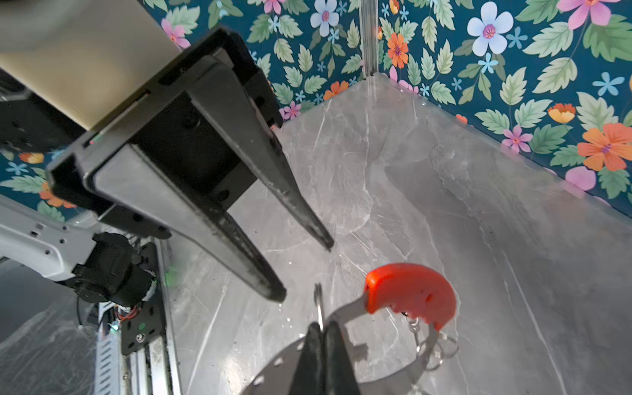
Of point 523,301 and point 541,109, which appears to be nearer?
point 523,301

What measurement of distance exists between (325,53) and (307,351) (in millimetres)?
798

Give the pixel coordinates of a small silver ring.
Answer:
(318,297)

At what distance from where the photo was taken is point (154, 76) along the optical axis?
0.377 ft

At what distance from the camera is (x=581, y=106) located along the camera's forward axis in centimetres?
40.2

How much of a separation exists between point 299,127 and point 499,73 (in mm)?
463

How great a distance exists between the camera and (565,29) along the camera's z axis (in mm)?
374

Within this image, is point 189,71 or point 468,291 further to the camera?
point 468,291

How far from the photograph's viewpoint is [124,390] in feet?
1.36

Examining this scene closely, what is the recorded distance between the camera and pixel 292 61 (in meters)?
0.71

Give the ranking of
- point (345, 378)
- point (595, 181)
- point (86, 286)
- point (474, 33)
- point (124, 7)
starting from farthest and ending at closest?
point (474, 33) → point (595, 181) → point (86, 286) → point (124, 7) → point (345, 378)

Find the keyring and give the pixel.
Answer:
[417, 326]

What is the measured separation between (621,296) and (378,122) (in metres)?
0.51

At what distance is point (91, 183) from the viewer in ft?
0.33

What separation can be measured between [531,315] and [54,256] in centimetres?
66.2

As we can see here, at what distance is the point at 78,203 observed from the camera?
107 millimetres

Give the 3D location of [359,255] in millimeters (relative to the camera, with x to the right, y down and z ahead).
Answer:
(79, 96, 460)

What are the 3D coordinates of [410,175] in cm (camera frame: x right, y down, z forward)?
(20.1, -4.3, 53.4)

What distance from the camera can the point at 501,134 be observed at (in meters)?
0.55
